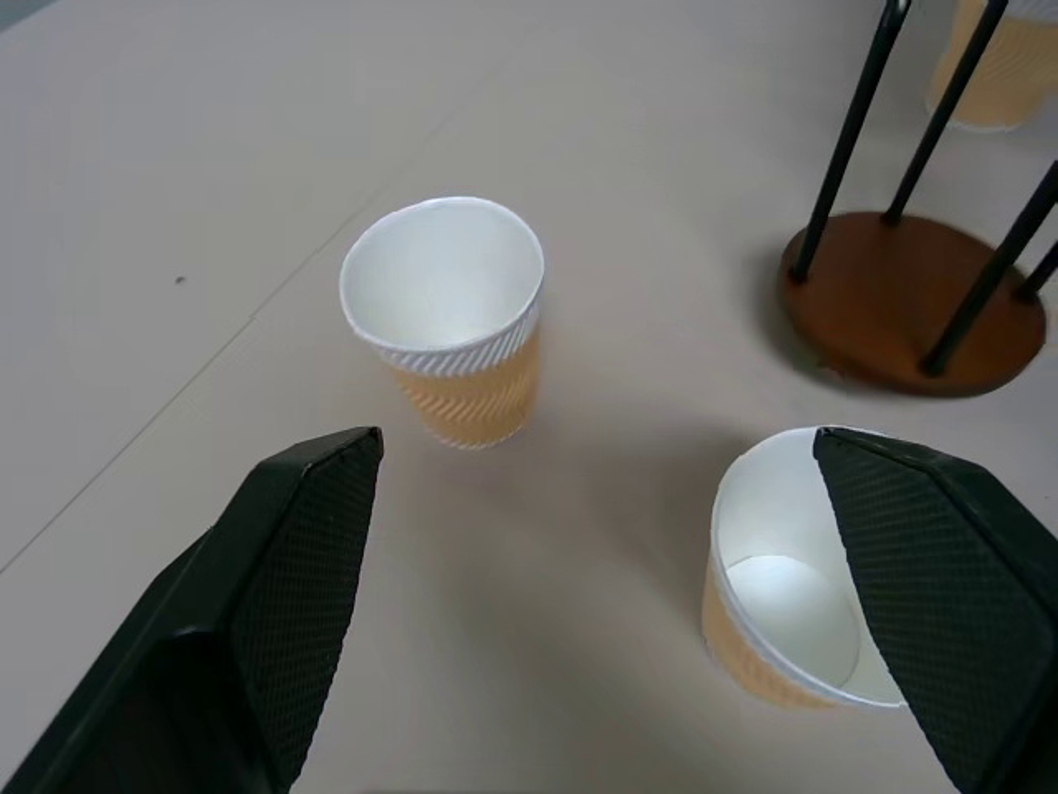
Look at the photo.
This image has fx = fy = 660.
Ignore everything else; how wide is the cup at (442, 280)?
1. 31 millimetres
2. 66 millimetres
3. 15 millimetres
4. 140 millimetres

2

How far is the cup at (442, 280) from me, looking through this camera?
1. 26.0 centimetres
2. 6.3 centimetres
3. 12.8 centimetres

1

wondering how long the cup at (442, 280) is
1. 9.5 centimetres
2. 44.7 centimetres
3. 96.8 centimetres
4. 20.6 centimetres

1

